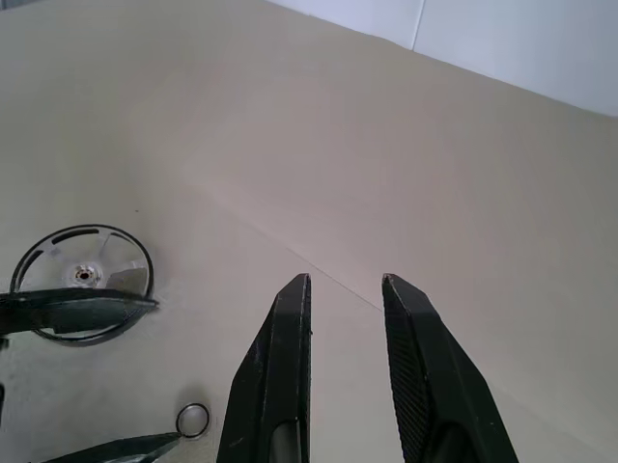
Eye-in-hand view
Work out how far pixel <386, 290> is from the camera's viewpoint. 9.7 cm
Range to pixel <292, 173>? 37.3 cm
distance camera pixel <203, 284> 27.9 cm
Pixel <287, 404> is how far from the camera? 6.2 cm
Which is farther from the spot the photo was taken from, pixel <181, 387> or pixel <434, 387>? Pixel <181, 387>
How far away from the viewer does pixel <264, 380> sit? 6.7 cm
